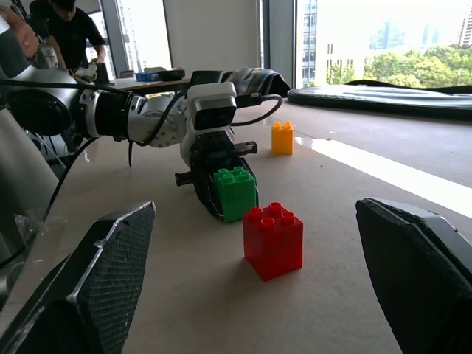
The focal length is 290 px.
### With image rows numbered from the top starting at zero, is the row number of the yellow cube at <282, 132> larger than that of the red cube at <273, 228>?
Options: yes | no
no

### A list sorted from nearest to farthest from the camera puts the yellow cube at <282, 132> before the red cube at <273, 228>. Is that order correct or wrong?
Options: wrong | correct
wrong

